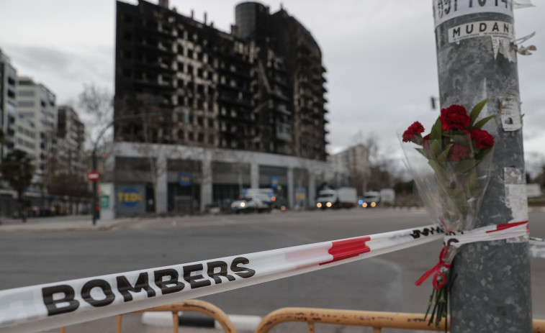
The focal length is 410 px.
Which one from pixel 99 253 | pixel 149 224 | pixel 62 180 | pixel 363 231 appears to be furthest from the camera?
pixel 62 180

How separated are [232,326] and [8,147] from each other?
85.9 meters

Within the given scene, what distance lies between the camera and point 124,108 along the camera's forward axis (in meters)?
36.1

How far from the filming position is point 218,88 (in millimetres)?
63031

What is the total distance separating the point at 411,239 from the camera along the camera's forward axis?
2.27 metres

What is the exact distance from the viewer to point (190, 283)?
61.9 inches

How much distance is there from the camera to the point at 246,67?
67938 millimetres

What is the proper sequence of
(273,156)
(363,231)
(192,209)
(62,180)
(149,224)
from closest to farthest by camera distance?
(363,231) < (149,224) < (192,209) < (62,180) < (273,156)

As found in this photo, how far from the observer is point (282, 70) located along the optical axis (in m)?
73.1

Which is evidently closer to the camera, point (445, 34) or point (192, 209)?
point (445, 34)

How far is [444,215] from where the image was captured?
78.2 inches

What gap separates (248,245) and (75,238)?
7.76 meters

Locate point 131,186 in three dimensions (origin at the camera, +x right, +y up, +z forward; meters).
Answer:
(-15.79, -2.26, 45.81)

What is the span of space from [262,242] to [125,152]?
119 feet

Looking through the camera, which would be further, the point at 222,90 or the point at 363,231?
the point at 222,90

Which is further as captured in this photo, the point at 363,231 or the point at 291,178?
the point at 291,178

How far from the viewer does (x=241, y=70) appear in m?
67.7

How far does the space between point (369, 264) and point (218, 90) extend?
57243 mm

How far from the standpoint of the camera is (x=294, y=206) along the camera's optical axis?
6338 centimetres

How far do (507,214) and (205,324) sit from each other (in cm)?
308

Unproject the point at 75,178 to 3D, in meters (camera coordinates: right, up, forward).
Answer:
(-22.77, -1.41, 47.25)

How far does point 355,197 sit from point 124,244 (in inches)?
1603

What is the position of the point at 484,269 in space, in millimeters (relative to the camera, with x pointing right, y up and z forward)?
(929, -452, 1797)
